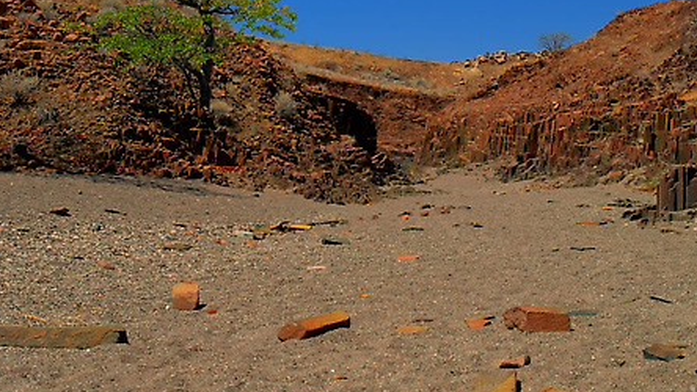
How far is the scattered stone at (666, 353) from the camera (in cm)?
502.1
